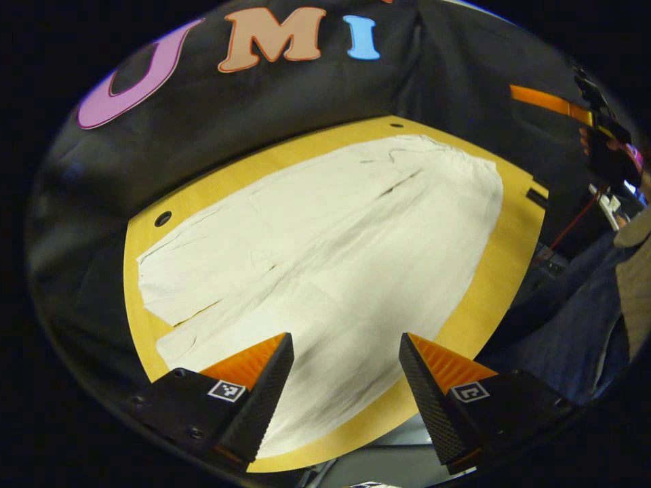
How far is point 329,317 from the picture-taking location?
234 mm

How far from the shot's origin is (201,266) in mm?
304

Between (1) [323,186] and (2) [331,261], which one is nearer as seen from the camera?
(2) [331,261]

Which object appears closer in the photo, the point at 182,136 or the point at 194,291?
the point at 194,291

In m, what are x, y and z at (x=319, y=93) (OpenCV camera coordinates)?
(-0.040, -0.579, 0.567)

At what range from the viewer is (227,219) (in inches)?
14.87

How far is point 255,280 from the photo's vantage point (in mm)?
273

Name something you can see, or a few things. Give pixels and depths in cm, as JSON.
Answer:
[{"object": "wooden table", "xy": [498, 258], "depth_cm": 27.1}, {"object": "waist", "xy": [457, 162], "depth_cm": 48.6}]

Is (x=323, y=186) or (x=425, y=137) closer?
(x=323, y=186)

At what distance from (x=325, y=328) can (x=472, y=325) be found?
18.4 centimetres

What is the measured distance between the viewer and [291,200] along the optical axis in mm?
400

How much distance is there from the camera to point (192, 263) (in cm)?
31.0

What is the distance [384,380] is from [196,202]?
0.530 m

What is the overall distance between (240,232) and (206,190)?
246mm

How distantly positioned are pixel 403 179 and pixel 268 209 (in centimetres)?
28.6

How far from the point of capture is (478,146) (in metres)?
0.639

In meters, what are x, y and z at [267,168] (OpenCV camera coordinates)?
(-0.152, -0.218, 0.511)

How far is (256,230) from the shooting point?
0.346 meters
